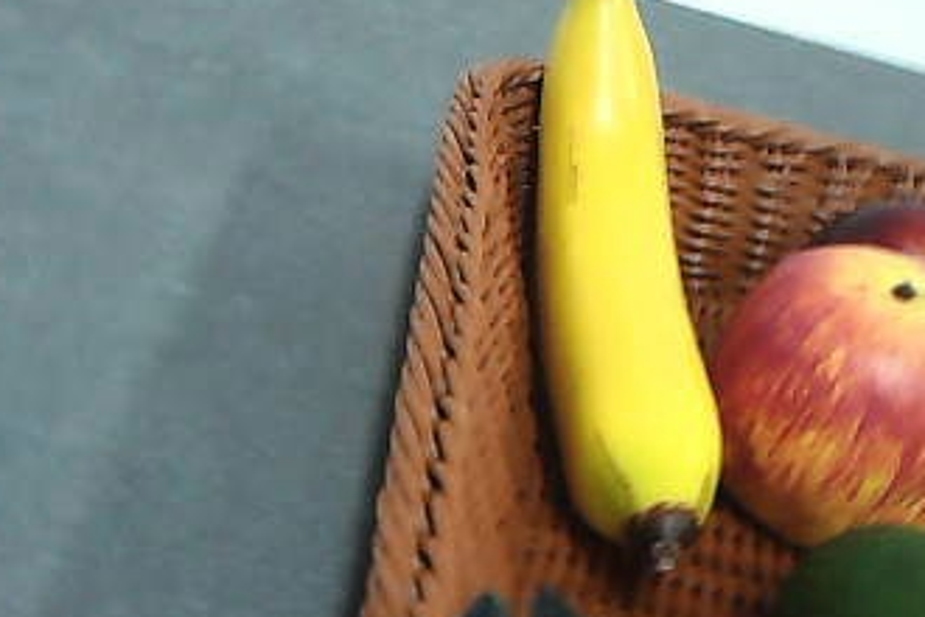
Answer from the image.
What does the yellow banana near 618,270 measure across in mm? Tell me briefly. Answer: 38 millimetres
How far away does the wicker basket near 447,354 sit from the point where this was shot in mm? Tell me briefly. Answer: It's about 263 millimetres away.
